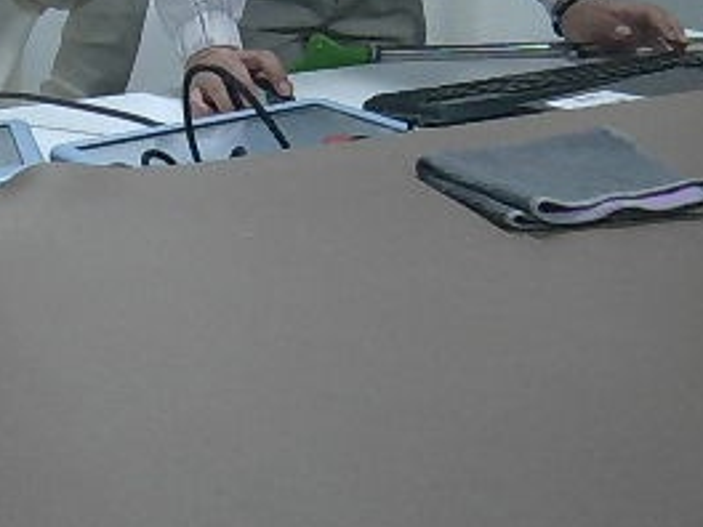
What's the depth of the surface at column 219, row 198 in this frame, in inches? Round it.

26 in

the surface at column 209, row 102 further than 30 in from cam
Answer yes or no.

Yes

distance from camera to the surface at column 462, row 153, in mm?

724 mm

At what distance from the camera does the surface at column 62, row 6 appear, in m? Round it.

1.72 m

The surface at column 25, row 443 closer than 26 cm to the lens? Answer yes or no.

No

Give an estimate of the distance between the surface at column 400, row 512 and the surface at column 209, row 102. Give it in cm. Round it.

97 cm

